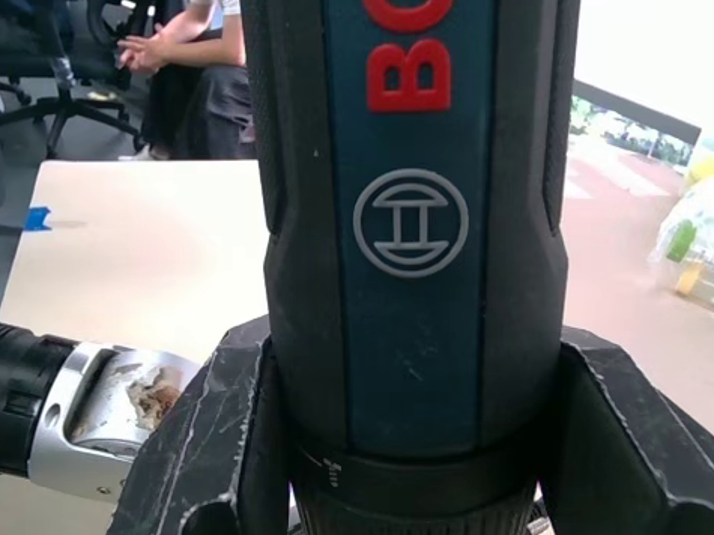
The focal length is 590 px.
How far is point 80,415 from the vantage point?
232 millimetres

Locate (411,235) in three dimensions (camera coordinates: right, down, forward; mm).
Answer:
(6, -3, 62)

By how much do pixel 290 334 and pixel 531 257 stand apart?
0.094ft

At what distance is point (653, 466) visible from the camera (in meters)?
0.058

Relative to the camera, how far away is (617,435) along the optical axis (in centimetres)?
6.3

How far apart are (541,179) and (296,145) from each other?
0.086 ft

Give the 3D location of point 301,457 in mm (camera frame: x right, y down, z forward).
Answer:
(-7, 25, 78)

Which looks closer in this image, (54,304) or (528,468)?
(528,468)

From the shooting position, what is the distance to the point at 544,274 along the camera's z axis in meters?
0.065

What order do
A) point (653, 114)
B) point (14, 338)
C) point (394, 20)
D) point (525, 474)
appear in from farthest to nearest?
point (653, 114) → point (14, 338) → point (525, 474) → point (394, 20)

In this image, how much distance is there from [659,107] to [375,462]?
0.956 m

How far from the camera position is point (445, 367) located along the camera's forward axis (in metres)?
0.066

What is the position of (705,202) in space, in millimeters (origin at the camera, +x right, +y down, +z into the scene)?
(325, -61, 542)

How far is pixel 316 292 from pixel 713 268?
541 mm

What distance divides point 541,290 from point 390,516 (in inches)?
1.36

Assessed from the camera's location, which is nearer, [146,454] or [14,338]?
[146,454]

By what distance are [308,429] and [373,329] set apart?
0.018 meters

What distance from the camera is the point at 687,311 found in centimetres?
49.2

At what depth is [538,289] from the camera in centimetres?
6.6

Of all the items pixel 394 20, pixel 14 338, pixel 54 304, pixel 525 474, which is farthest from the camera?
pixel 54 304

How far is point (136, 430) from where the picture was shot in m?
0.227

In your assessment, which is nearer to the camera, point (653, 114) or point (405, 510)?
point (405, 510)

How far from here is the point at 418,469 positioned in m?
0.071
